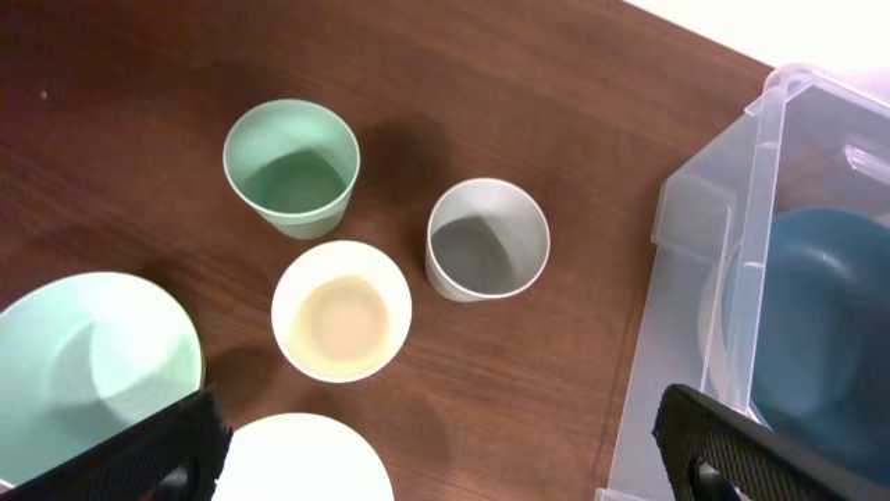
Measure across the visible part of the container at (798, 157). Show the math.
Actual span ~ 28.6 cm
Edge pixels: (619, 433), (856, 89)
Apparent span = sqrt((856 - 619)**2 + (433 - 89)**2) = 418 px
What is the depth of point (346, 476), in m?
0.289
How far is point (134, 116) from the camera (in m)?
0.343
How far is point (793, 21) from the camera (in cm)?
43.5
